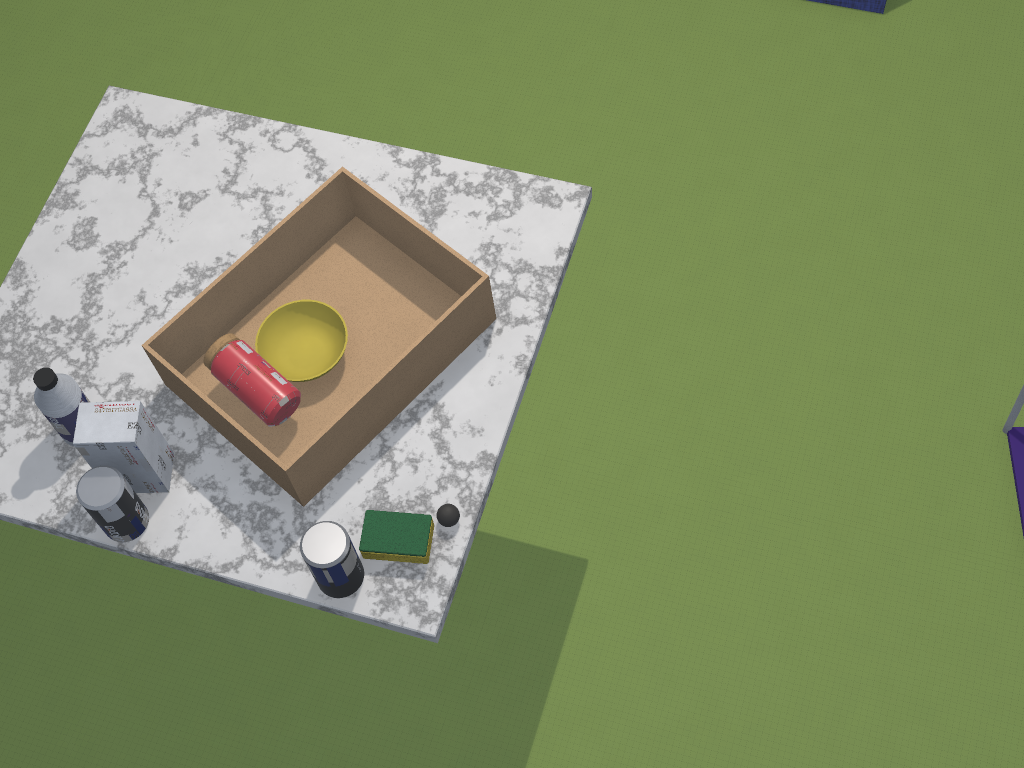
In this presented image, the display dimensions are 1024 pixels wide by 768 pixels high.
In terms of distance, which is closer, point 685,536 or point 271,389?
point 271,389

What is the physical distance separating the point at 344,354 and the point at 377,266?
158mm

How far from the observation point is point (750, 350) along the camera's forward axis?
311.4 centimetres

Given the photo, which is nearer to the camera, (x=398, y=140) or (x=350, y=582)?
(x=350, y=582)

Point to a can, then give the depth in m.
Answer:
(332, 559), 1.936 m

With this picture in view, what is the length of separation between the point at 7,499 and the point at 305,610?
2.887 ft

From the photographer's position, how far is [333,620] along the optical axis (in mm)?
2909

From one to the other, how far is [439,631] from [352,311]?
0.518 m

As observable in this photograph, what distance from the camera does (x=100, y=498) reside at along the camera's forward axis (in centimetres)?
200.4

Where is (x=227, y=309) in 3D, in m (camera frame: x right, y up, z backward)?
(-0.420, 0.110, -2.214)

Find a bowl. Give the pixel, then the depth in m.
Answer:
[302,339], 2.230 m

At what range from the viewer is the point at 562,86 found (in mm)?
3479

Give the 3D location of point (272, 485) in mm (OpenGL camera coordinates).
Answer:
(-340, -144, -2129)

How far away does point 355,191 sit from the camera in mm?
2252

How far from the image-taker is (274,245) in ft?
7.246

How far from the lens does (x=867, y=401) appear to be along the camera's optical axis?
3.038 metres

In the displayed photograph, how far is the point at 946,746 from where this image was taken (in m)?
2.703

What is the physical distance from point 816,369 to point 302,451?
1405 millimetres

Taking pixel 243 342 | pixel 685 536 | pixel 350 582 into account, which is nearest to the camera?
pixel 350 582
